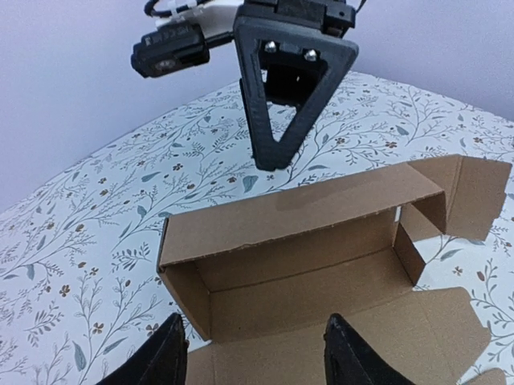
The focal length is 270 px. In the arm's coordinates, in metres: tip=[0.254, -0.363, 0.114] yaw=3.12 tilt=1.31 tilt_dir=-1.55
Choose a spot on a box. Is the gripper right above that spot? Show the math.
Box: pixel (258, 270)
Going straight down, the gripper lands at: (278, 380)
Offset right in the picture ≈ -0.012 m
Offset up in the picture ≈ 0.090 m
Picture right, in the arm's axes = (cos(yaw), sin(yaw)) = (cos(3.12), sin(3.12)) = (-1.000, 0.022)
Picture up, in the arm's axes = (-sin(yaw), cos(yaw)) = (-0.022, -1.000)
Move = offset right × picture right + offset up × picture up = -0.012 × (-1.000, 0.022) + 0.090 × (-0.022, -1.000) = (0.010, -0.090) m
Goal = tip + move = (0.254, -0.363) + (0.010, -0.090) = (0.264, -0.453) m
Distance to move = √(0.010² + (-0.090)²) = 0.091 m
Lined up (within 0.02 m)? 0.091 ≥ 0.02, so no
